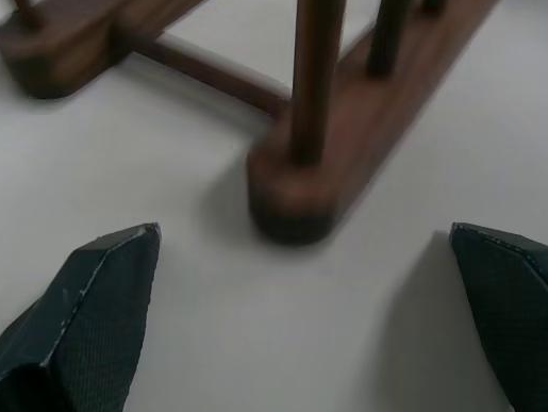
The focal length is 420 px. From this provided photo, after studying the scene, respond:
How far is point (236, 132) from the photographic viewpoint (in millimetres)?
126

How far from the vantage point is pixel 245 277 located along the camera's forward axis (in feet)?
0.325

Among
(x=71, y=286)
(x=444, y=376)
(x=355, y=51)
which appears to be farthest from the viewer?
(x=355, y=51)

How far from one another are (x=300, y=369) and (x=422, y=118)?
0.086 metres

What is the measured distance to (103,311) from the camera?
0.070m

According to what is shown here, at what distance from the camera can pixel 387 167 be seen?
119 mm

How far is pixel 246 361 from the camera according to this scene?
0.087m

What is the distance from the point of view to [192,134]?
0.411ft

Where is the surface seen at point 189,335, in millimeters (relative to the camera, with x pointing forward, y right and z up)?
(90, -18, -28)

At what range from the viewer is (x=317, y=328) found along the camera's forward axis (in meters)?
0.093

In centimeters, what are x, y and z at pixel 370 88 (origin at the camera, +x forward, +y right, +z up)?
(11.3, 2.6, 3.1)

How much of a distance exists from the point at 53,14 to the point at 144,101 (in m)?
0.041

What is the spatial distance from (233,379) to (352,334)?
0.027 m

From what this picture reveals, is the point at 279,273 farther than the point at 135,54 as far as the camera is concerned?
No

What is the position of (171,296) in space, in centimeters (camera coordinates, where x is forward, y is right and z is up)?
(9.6, -2.3, -2.1)

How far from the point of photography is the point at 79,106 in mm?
134

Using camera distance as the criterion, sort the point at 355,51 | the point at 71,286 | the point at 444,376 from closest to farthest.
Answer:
the point at 71,286
the point at 444,376
the point at 355,51

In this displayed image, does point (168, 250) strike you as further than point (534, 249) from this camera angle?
Yes

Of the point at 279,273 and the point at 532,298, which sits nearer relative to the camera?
the point at 532,298

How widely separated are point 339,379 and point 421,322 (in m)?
0.023

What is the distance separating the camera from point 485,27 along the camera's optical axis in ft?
0.534

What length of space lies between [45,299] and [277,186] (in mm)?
50

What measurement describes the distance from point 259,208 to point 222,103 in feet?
0.157
